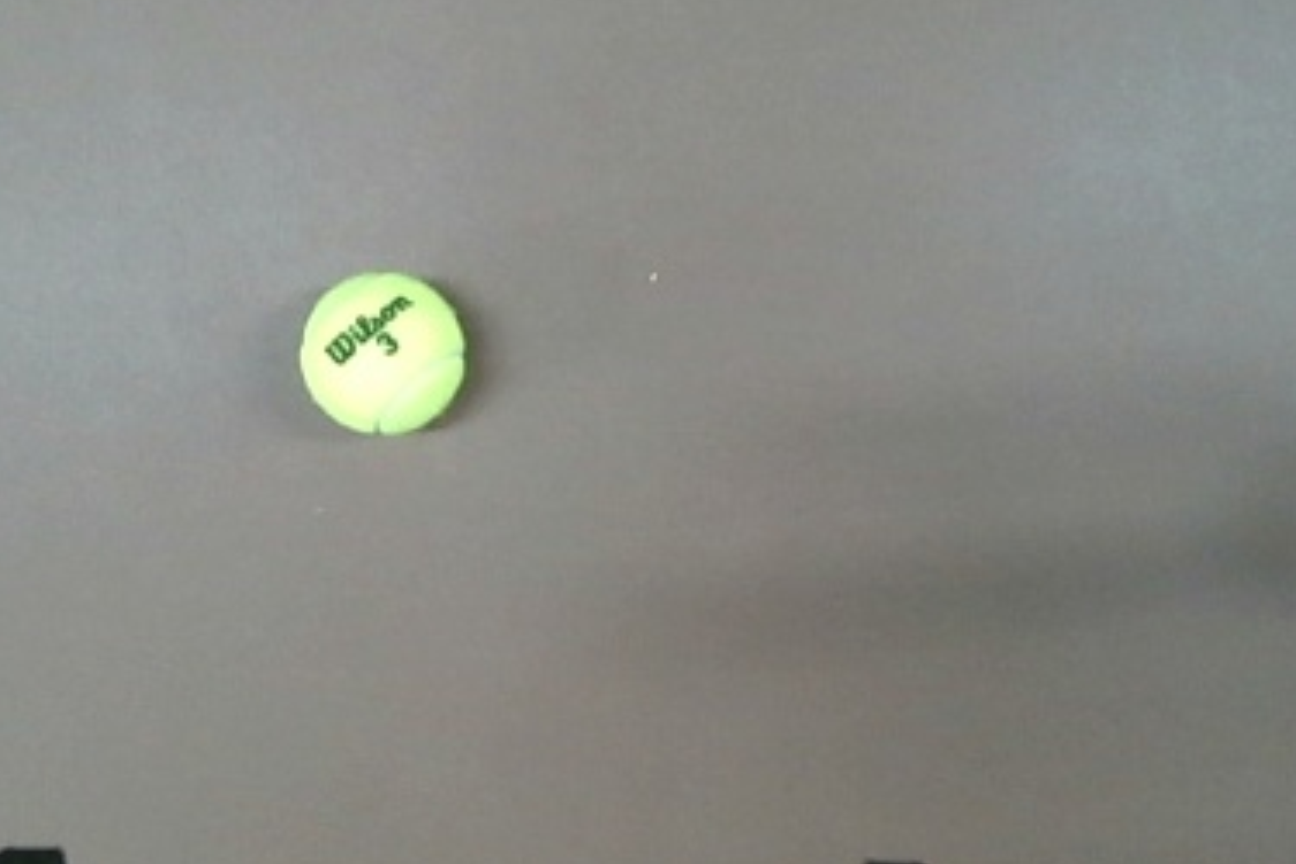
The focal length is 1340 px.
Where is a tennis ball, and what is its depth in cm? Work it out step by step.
Pixel: (381, 343)
Endpoints: (302, 354), (464, 354)
Size in pixels = 464 - 302 = 162 px
Real size ~ 6.7 cm
Depth = focal length * real size / size in pixels = 1340 * 6.7 / 162 = 55.4 cm
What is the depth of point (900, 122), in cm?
59.6
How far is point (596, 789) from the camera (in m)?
0.618
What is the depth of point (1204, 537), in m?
0.611
